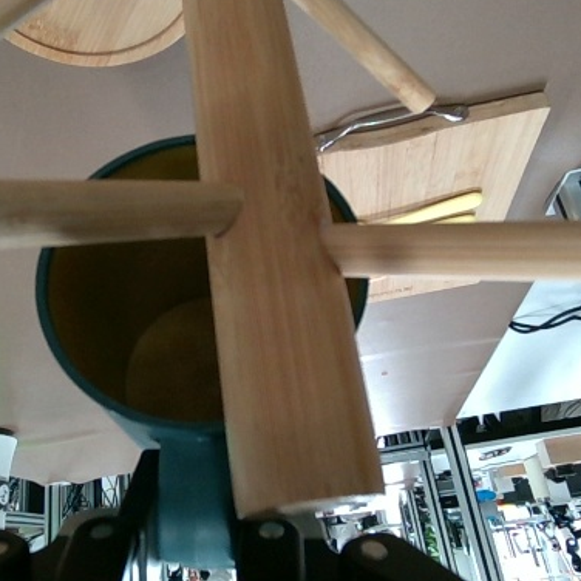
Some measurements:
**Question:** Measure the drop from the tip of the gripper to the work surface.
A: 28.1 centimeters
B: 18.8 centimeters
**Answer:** A

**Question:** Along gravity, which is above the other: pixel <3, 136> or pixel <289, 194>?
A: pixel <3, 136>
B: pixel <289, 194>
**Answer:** B

